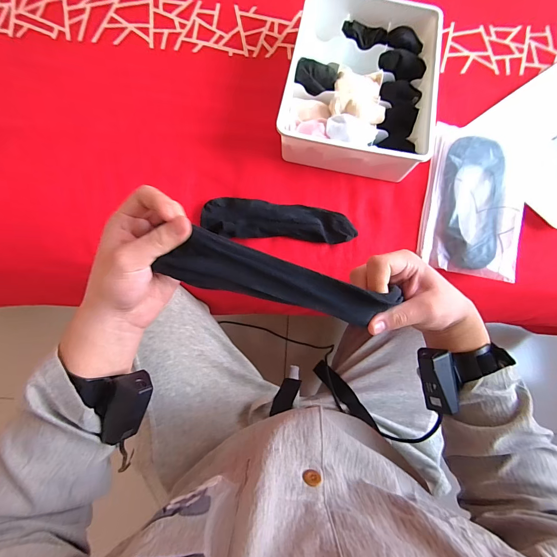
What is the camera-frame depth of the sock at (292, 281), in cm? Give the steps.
Edge pixels: (175, 247), (385, 311)
True size parallel to the image plane ≈ 20.6 cm
Size in pixels = √((385 - 175)² + (311 - 247)²) = 220 px
Focal length ≈ 310 px
Depth = focal length · true size / size in pixels = 310 · 20.6 / 220 = 29.0 cm
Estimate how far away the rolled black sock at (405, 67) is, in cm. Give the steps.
Edge pixels: (379, 56), (424, 74)
True size parallel to the image plane ≈ 7.5 cm
Size in pixels = √((424 - 379)² + (74 - 56)²) = 48 px
Depth = focal length · true size / size in pixels = 310 · 7.5 / 48 = 48.4 cm
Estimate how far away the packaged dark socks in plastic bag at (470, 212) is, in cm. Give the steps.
Edge pixels: (487, 135), (463, 274)
True size parallel to the image plane ≈ 20.9 cm
Size in pixels = √((487 - 463)² + (274 - 135)²) = 141 px
Depth = focal length · true size / size in pixels = 310 · 20.9 / 141 = 46.0 cm
